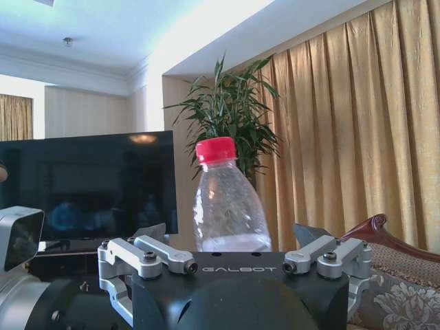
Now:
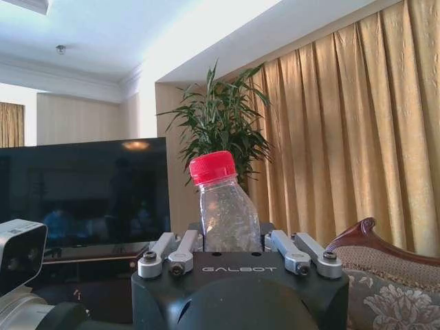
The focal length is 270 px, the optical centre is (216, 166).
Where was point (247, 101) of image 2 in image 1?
[256, 94]
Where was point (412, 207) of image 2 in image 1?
[425, 203]
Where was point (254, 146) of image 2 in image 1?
[262, 140]
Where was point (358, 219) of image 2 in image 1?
[368, 215]
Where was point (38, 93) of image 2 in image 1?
[46, 86]
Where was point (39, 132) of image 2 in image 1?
[47, 125]
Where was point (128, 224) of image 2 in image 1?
[136, 217]
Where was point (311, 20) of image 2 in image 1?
[323, 9]
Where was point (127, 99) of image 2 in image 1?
[134, 92]
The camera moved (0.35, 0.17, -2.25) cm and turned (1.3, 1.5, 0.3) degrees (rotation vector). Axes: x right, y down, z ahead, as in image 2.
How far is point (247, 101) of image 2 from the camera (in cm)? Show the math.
In image 1: (256, 94)
Lens distortion: small
Corrected for the turn = (256, 94) rotated by (-1.3, -1.5, -0.3) degrees = (248, 101)
Disparity in x = 248 - 247 = 1 px, too small to triangulate
Depth by eye ≈ 275.0 cm
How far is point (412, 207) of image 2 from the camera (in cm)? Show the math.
In image 1: (425, 203)
Lens distortion: small
Corrected for the turn = (425, 203) rotated by (-1.3, -1.5, -0.3) degrees = (415, 207)
Disparity in x = 415 - 412 = 3 px, too small to triangulate
Depth by eye ≈ 182.3 cm
